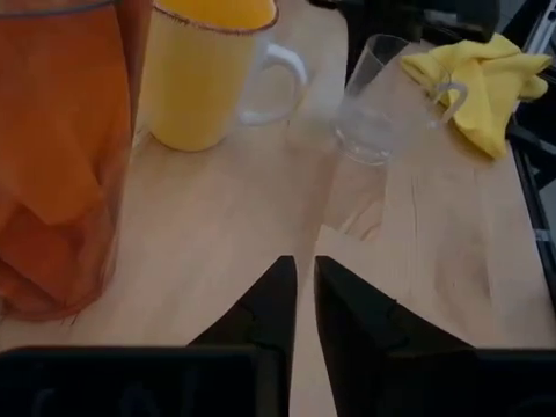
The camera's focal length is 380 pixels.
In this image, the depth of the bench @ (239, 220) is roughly 25.4 cm.
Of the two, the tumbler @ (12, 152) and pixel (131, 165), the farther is pixel (131, 165).
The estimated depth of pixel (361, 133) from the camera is 36.5 cm.
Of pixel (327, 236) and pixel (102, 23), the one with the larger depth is pixel (327, 236).
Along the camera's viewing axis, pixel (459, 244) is 30.8 cm out.
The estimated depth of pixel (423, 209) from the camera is 32.2 cm.
